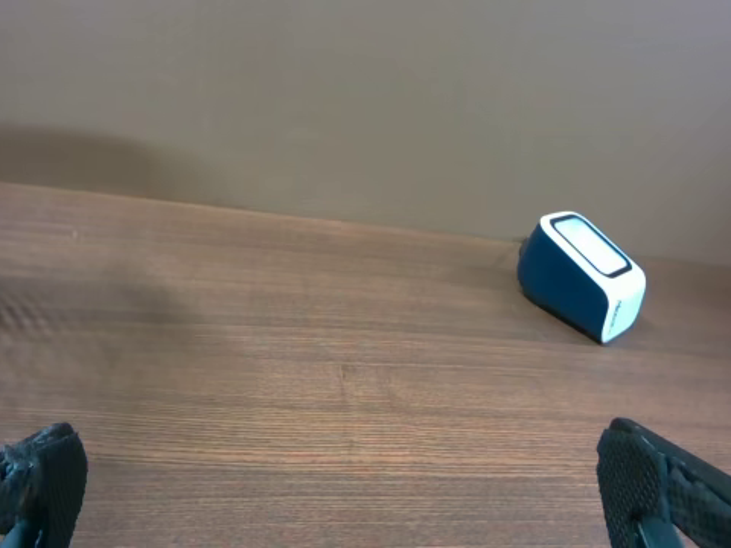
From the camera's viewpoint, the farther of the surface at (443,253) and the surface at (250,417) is the surface at (443,253).
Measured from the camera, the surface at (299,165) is 59.3 cm away.
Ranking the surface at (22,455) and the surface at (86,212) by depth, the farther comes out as the surface at (86,212).
